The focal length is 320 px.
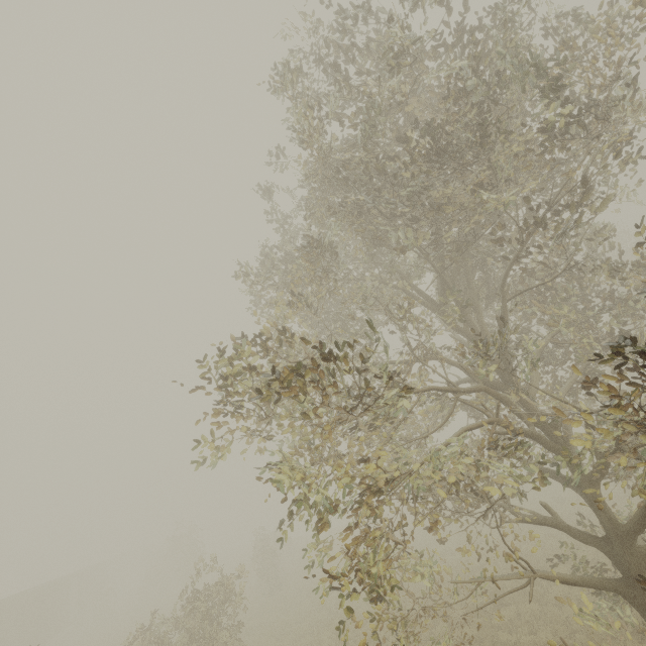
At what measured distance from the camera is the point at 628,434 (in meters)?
3.32

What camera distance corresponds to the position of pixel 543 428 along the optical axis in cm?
659

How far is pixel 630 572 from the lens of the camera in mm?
5539

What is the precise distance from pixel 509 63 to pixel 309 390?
205 inches

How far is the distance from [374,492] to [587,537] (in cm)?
448

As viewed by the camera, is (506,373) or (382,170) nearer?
(382,170)

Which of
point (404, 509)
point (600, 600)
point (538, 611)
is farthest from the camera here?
point (404, 509)

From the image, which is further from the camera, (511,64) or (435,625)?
(435,625)

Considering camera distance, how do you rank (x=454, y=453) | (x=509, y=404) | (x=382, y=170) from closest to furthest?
(x=454, y=453) → (x=382, y=170) → (x=509, y=404)

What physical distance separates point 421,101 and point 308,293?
464cm

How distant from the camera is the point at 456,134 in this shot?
500 cm

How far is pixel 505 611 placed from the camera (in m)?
10.7

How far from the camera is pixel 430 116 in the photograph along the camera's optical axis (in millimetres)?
6617

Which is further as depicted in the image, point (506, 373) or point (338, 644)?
point (338, 644)

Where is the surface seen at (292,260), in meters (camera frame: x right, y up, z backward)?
(-0.88, 1.77, -9.21)

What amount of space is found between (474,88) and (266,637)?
22.3 metres

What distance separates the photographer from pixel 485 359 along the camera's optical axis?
5.57m

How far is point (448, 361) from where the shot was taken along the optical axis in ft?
25.0

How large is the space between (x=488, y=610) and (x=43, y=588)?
32392 mm

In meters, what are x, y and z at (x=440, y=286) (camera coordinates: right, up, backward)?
(3.02, 0.95, -8.30)

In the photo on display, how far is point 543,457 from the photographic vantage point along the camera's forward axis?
203 inches
